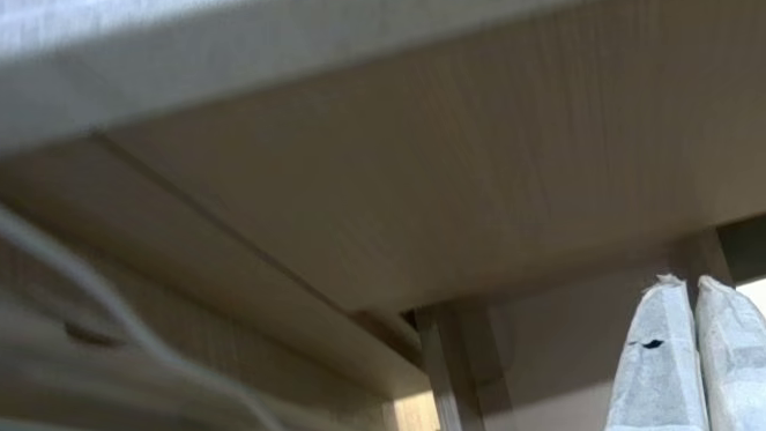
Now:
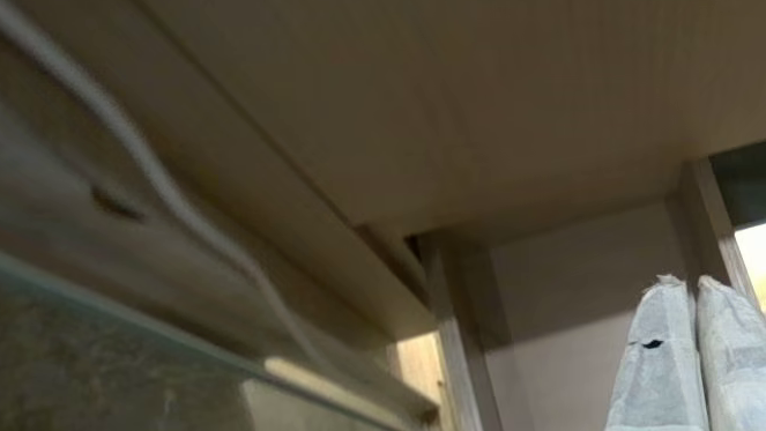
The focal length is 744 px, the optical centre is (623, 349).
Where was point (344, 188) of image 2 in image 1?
[336, 283]
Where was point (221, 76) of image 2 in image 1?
[201, 202]
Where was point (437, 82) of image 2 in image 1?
[430, 190]
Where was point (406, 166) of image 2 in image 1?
[399, 261]
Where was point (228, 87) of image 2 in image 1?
[209, 210]
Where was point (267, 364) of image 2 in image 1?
out of view
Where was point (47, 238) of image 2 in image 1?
[18, 380]
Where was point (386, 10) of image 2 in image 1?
[374, 136]
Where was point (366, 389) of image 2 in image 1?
out of view
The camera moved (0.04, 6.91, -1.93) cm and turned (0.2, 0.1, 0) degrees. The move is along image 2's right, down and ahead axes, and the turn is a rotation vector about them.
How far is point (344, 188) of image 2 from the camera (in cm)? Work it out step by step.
Match in image 1: (336, 283)
Lens distortion: small
Without the rotation = (336, 283) rotated by (-0.2, -0.1, 0) degrees = (335, 286)
Shift in y = 286 − 188 = 98 px
Pixels from centre = 286 − 349 = -63 px
Depth = (focal length × move down − pixels from centre × move ahead) ÷ shift = (744 × 6.91 − (-63) × (-1.93)) ÷ 98 = (5141.04 − 121.59) ÷ 98 = 5019.45 ÷ 98 = 51.2 cm
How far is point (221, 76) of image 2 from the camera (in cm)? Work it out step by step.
Match in image 1: (201, 202)
Lens distortion: small
Without the rotation = (201, 202) rotated by (-0.2, -0.1, 0) degrees = (200, 205)
Shift in y = 205 − 76 = 129 px
Pixels from centre = 205 − 349 = -144 px
Depth = (focal length × move down − pixels from centre × move ahead) ÷ shift = (744 × 6.91 − (-144) × (-1.93)) ÷ 129 = (5141.04 − 277.92) ÷ 129 = 4863.12 ÷ 129 = 37.7 cm
